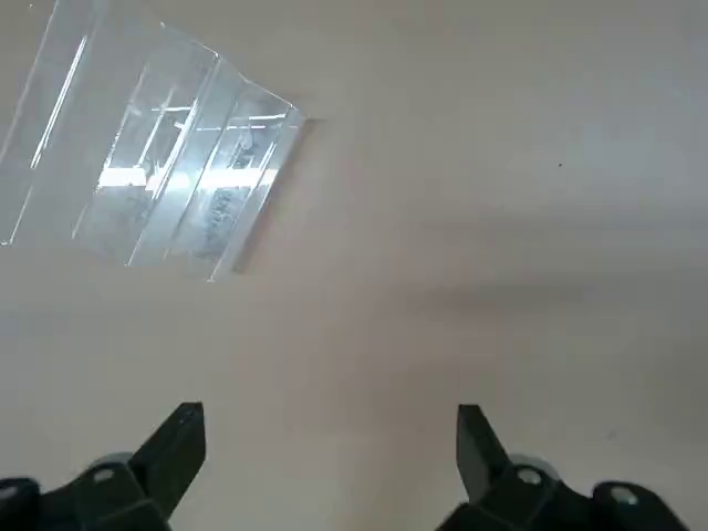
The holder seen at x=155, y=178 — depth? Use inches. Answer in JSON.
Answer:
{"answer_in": 20.1}
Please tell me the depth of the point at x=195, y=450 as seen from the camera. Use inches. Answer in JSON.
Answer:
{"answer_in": 5.6}
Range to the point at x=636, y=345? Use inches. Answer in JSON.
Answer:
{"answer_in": 23.3}
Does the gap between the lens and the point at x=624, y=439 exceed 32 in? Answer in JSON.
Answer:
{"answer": false}
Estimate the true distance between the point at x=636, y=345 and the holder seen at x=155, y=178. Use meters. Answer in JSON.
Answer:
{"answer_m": 0.670}
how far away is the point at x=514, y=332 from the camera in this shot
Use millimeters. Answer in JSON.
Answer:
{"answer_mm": 596}
